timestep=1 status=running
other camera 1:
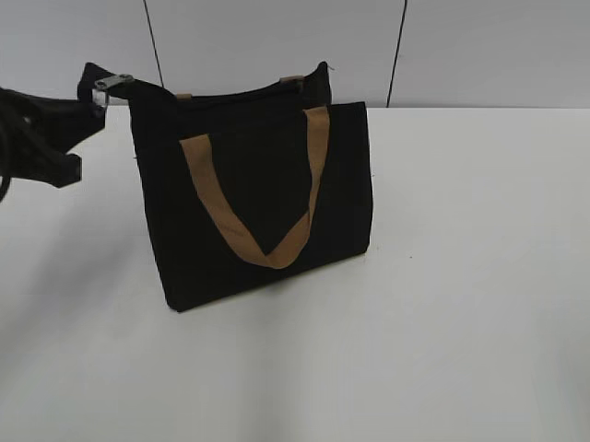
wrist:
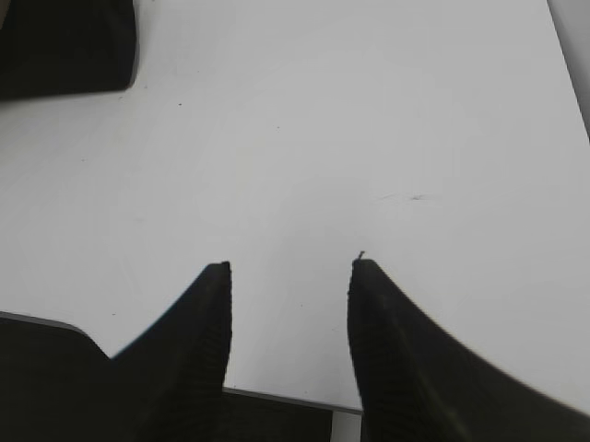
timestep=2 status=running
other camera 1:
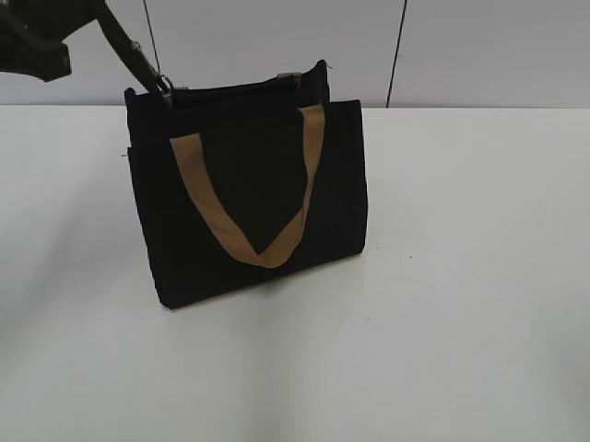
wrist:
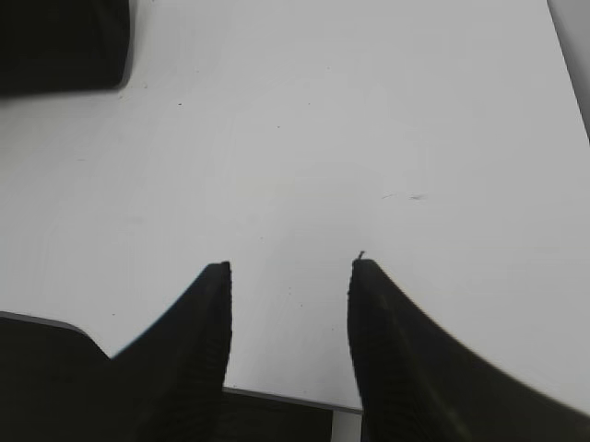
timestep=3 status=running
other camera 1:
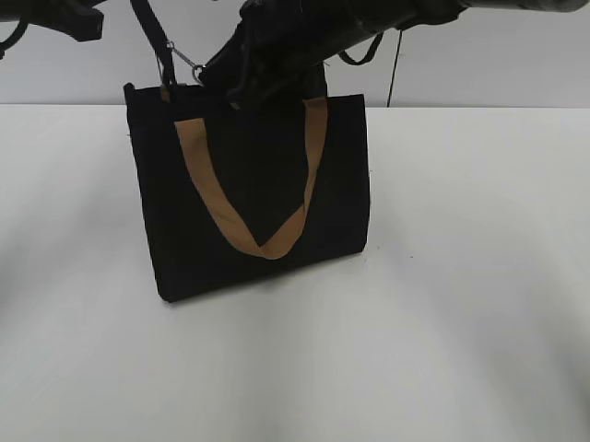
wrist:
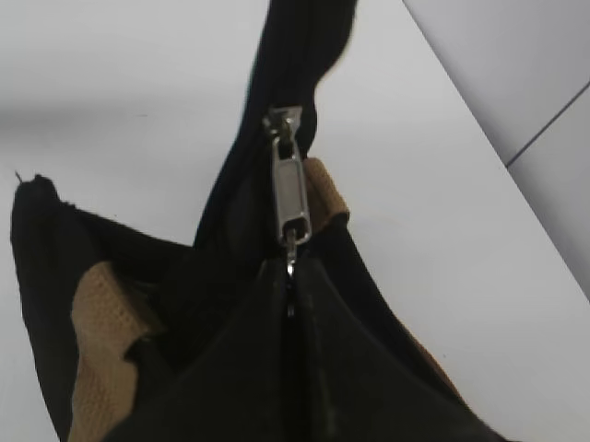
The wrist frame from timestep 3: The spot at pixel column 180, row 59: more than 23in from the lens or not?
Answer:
Nope
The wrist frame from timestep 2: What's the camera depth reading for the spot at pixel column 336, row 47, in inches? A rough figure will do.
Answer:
About 18in
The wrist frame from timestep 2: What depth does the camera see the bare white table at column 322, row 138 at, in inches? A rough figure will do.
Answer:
About 15in
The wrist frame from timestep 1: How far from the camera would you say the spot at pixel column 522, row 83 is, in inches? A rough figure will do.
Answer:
About 17in
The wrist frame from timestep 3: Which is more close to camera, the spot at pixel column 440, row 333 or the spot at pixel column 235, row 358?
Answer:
The spot at pixel column 235, row 358
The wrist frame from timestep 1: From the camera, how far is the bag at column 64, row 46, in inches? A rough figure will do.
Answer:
About 14in
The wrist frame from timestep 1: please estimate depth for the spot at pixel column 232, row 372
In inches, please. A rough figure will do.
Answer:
About 11in
